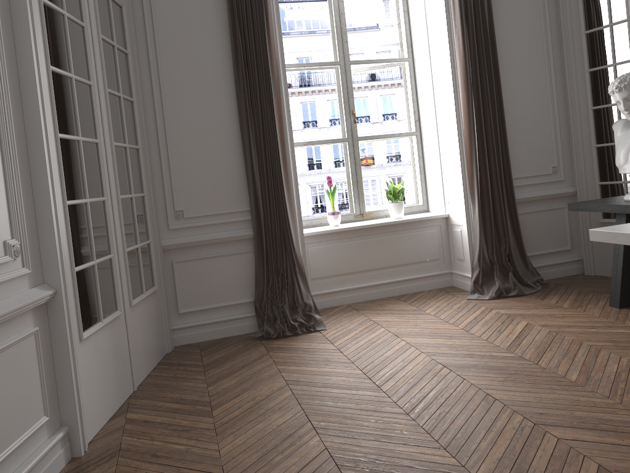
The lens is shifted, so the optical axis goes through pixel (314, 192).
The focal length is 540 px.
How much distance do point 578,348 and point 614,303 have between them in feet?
3.11

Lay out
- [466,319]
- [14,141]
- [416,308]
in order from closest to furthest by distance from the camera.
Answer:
1. [14,141]
2. [466,319]
3. [416,308]

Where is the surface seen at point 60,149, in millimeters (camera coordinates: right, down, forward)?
(-1238, -206, 2647)

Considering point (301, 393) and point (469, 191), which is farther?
point (469, 191)

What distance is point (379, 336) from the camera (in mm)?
3833

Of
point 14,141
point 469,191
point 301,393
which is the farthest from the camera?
point 469,191

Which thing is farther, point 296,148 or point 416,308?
point 296,148

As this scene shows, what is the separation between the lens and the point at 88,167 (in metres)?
2.99

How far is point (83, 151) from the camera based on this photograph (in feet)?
9.64

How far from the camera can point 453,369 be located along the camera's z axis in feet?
10.1

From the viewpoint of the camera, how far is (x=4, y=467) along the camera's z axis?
207cm

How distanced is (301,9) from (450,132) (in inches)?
161

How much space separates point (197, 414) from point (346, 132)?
319 centimetres

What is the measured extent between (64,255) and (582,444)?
239 centimetres

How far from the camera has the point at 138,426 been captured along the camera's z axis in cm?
277

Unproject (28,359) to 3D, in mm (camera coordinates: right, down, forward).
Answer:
(-1204, 702, 2287)

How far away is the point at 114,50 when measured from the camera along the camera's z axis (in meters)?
3.57

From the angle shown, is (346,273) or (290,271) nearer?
(290,271)

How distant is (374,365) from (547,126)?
9.84ft

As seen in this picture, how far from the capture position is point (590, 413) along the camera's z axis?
7.88 feet

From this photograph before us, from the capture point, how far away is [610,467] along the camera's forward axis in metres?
1.98

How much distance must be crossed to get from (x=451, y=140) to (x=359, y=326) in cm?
189

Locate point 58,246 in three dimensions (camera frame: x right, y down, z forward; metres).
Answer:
(-1.18, 0.25, 2.50)
